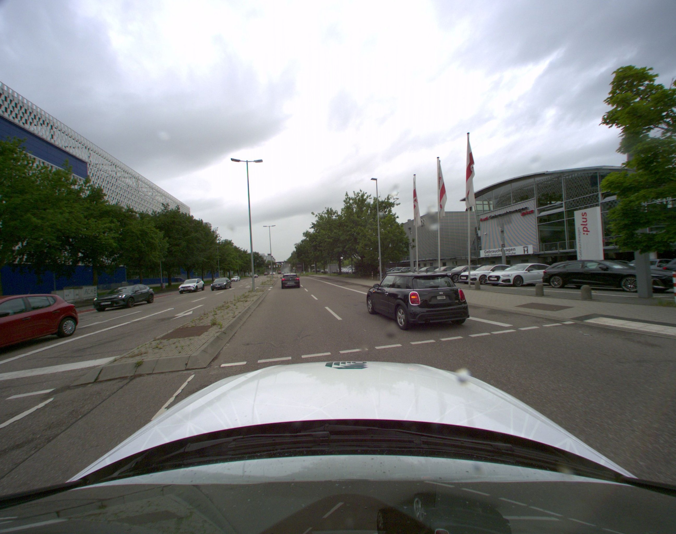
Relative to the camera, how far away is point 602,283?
1150cm

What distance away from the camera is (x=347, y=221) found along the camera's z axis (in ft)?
117

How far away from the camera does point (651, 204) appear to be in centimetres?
713

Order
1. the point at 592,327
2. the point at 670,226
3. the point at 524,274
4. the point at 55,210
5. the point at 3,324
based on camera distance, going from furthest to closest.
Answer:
1. the point at 55,210
2. the point at 524,274
3. the point at 670,226
4. the point at 3,324
5. the point at 592,327

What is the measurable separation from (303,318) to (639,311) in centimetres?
905

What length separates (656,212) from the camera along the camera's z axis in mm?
6967

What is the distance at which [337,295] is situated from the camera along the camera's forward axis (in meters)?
15.7

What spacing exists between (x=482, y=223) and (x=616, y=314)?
34836 mm

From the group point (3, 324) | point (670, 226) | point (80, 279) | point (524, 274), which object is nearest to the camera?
point (3, 324)

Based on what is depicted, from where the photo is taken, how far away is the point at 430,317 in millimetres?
5385

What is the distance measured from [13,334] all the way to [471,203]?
18465mm

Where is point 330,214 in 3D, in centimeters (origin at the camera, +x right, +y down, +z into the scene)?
(-181, -711, 3604)

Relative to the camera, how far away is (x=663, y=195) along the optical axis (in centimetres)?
652

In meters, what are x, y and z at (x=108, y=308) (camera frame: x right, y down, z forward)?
(-14.71, 2.67, 15.85)

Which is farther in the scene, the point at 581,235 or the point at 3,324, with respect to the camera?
the point at 581,235

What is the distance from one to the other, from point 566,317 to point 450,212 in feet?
158

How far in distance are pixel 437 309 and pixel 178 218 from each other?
5869cm

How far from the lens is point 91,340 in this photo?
24.0 feet

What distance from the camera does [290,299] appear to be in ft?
47.4

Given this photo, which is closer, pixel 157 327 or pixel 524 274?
pixel 157 327

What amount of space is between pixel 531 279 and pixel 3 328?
70.1 ft

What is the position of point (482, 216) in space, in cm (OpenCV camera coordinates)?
(2077, -721, 3755)
